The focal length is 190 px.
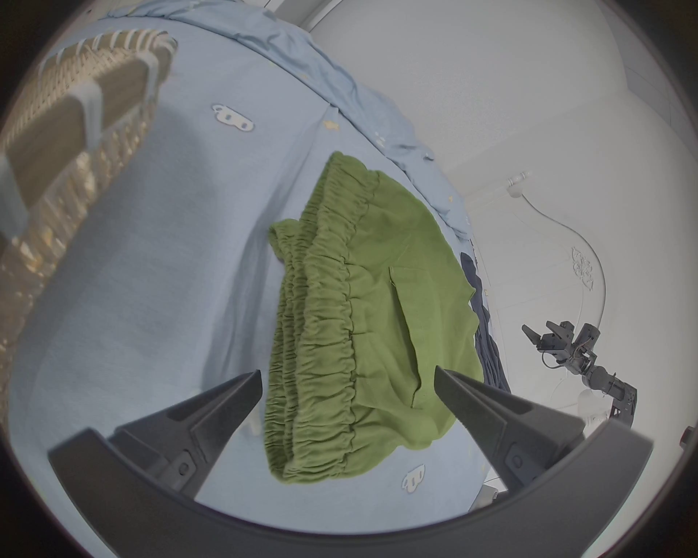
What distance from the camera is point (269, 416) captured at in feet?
0.280

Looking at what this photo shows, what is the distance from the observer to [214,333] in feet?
0.271

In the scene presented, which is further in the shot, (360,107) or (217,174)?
(360,107)

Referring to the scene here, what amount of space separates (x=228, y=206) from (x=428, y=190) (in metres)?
0.585

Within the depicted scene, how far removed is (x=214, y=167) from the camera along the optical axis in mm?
111

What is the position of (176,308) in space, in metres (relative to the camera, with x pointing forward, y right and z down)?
(0.075, -0.088, 0.015)

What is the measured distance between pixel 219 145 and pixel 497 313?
1.158 meters

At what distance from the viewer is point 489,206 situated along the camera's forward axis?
3.284 ft

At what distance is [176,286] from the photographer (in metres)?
0.078

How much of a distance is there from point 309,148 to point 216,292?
8.03 inches

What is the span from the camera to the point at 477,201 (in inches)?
42.48

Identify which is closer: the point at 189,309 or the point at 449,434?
the point at 189,309

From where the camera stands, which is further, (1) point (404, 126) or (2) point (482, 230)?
(2) point (482, 230)

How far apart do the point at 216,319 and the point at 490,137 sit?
1981 millimetres

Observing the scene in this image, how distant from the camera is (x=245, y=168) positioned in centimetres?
13.1

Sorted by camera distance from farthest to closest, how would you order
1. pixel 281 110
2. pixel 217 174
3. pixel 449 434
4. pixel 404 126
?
pixel 404 126
pixel 449 434
pixel 281 110
pixel 217 174

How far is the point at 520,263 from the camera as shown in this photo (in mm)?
784

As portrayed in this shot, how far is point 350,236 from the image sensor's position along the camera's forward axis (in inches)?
4.35

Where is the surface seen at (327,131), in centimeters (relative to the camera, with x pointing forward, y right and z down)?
(25.5, -3.4, -23.9)

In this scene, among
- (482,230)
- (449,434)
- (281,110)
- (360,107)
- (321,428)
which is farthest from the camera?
(482,230)

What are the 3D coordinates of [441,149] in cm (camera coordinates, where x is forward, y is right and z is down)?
(127.5, 76.6, -107.4)

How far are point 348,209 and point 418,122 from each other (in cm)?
159.2

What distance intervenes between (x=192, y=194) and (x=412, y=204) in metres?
0.160
